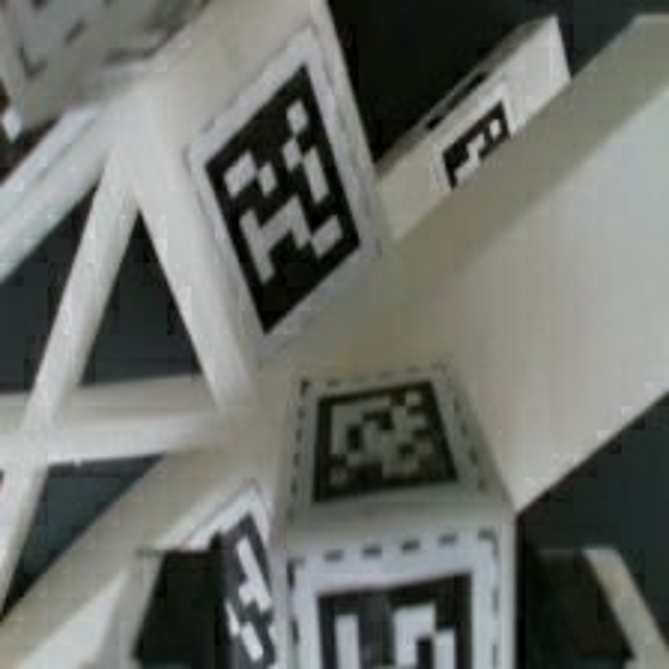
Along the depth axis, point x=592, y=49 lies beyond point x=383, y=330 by 8.5 cm.
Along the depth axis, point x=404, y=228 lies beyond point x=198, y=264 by 7.3 cm.
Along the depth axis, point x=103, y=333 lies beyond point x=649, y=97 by 11.2 cm.
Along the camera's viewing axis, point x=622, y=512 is 20.8 cm out.
